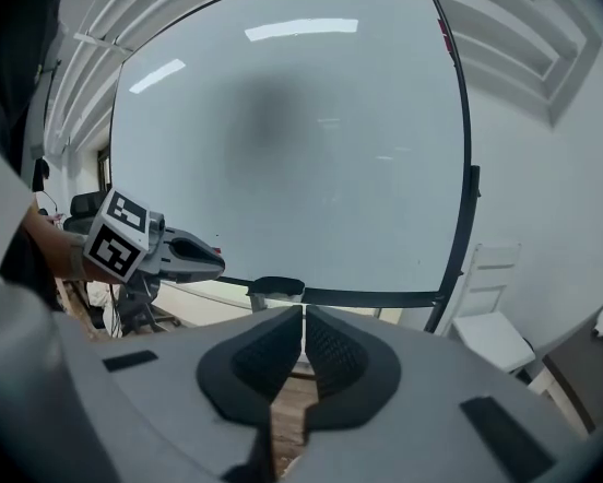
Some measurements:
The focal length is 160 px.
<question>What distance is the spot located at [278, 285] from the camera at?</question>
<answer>38.9 cm</answer>
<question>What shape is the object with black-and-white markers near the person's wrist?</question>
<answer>Roughly a cube</answer>
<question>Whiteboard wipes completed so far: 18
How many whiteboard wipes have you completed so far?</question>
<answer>I have completed 18 whiteboard wipes so far.</answer>
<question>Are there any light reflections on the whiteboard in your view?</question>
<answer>Yes, bright reflections of lights show on the upper part of the whiteboard.</answer>
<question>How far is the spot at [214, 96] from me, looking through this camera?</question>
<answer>28.8 cm</answer>
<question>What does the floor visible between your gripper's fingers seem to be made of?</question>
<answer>Wood or wood-look planks</answer>
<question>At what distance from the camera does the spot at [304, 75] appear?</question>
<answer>24.8 cm</answer>
